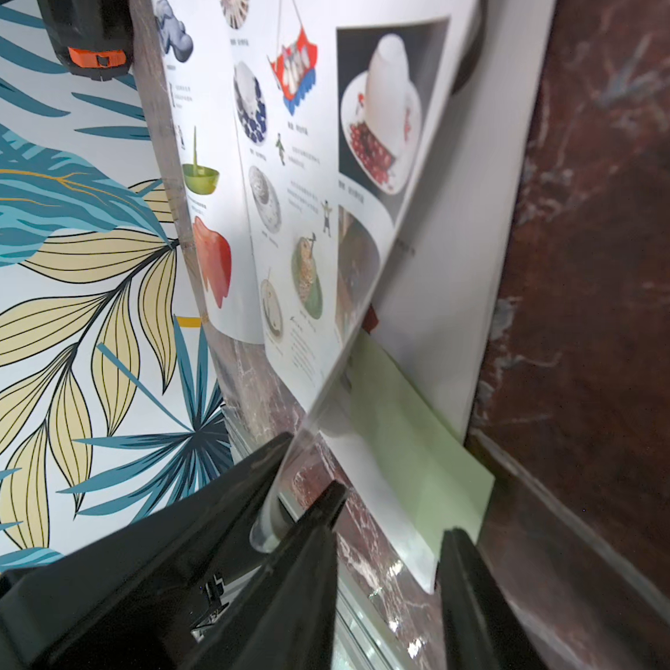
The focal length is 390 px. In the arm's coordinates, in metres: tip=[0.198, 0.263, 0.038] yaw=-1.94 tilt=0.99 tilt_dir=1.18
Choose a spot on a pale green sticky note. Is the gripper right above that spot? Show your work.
Pale green sticky note: at (440, 481)
Going straight down, the gripper lands at: (475, 493)
Gap right in the picture ≈ -0.014 m
Gap up in the picture ≈ -0.009 m (measured in the arm's xy plane; from this camera angle, the point appears above the landing spot)
Picture right, in the arm's axes = (cos(yaw), sin(yaw)) = (cos(-1.94), sin(-1.94)) = (-0.361, -0.933)
Picture up, in the arm's axes = (-sin(yaw), cos(yaw)) = (0.933, -0.361)
Move = gap right · picture right + gap up · picture up = -0.014 · (-0.361, -0.933) + (-0.009) · (0.933, -0.361) = (-0.003, 0.016) m
Goal = tip + move = (0.198, 0.263) + (-0.003, 0.016) = (0.195, 0.279) m
Length of the move = √((-0.003)² + 0.016²) = 0.016 m
Lined up (within 0.02 m)? 0.016 < 0.02, so yes
